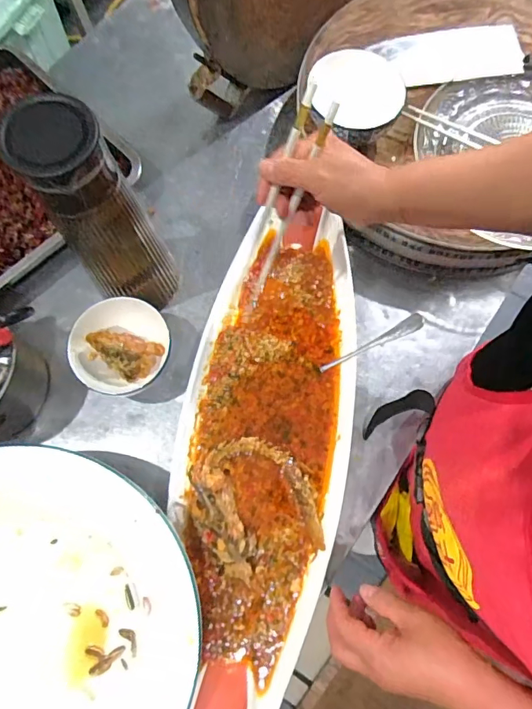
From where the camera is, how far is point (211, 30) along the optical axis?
0.578 m

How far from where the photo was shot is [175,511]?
1.729 feet

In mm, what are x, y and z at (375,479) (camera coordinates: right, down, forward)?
(141, 161, 568)

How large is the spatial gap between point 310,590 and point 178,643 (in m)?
0.147

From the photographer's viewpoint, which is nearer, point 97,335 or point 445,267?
point 97,335

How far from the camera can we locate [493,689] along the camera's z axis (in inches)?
13.09

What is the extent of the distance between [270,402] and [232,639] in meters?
0.270

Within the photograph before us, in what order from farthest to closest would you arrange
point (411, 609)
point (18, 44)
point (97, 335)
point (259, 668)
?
point (18, 44)
point (97, 335)
point (259, 668)
point (411, 609)

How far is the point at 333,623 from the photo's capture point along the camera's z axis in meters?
0.415

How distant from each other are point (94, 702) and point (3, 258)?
0.540m

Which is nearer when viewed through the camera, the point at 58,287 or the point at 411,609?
the point at 411,609

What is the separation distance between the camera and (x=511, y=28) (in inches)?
26.10

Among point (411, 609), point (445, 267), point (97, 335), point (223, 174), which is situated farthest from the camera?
point (223, 174)

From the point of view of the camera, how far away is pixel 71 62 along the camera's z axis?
2.524ft

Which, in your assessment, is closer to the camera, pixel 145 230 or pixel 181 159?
pixel 145 230

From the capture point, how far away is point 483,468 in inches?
10.97

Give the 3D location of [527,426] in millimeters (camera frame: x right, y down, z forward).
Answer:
(147, 41, 244)

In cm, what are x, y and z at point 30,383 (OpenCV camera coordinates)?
(-29.5, 3.8, 59.9)

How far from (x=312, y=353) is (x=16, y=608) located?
1.471ft

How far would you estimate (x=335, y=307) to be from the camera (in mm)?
612

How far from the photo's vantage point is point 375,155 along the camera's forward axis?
61.2 centimetres

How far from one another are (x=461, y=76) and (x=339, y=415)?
0.517 m

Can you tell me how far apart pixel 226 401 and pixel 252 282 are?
6.62 inches
